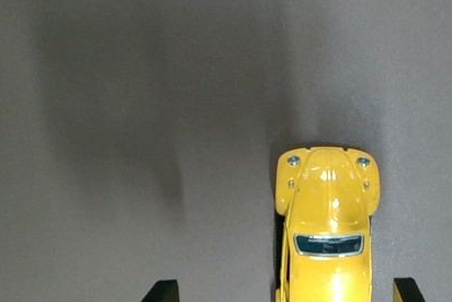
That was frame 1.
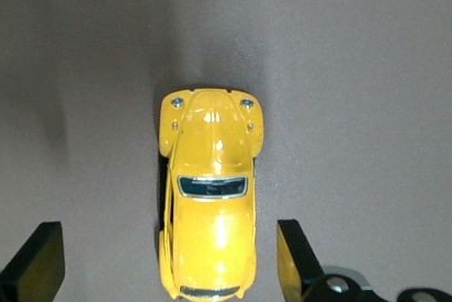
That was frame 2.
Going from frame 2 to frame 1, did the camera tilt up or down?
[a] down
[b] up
[b] up
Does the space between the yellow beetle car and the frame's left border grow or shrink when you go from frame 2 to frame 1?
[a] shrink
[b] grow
[b] grow
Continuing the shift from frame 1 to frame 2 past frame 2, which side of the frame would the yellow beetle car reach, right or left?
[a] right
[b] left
[b] left
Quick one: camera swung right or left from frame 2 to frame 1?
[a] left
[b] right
[a] left
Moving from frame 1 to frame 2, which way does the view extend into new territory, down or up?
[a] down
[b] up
[a] down
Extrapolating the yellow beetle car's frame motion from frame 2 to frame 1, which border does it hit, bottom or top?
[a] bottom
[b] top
[a] bottom
